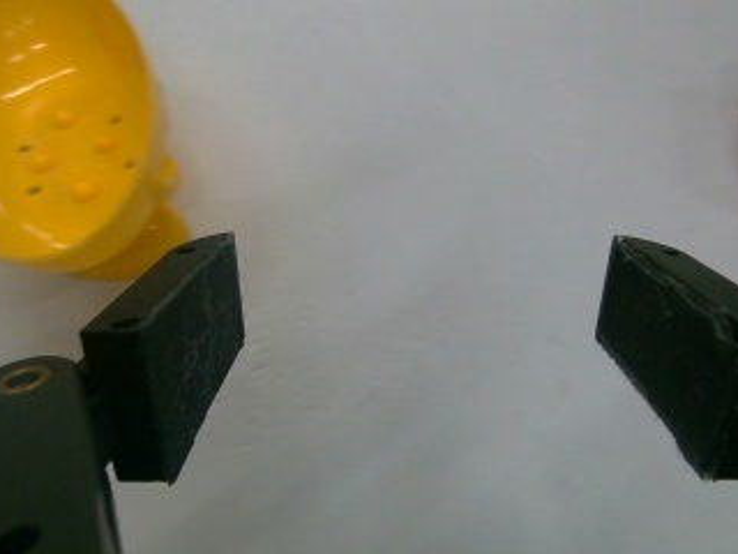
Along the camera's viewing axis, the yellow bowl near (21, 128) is 0.18m out.
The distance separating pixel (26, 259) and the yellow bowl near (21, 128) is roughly 0.08m.
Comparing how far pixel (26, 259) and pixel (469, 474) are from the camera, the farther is pixel (469, 474).
